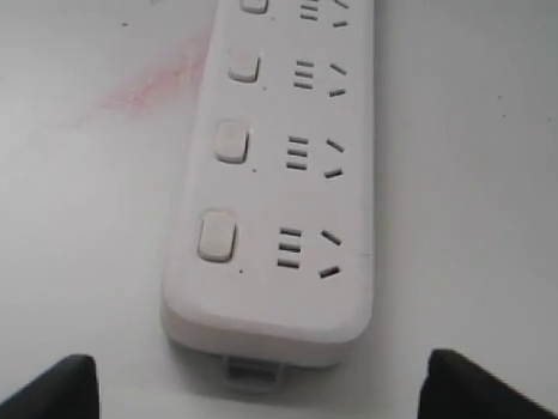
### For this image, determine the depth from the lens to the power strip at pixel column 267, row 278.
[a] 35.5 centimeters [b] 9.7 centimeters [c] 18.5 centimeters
[c] 18.5 centimeters

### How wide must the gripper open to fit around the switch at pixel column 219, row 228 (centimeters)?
1.1 centimeters.

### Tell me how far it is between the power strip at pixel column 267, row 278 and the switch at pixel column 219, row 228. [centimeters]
2.3 centimeters.

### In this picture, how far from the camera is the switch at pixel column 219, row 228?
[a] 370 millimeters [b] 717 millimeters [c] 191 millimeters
[c] 191 millimeters

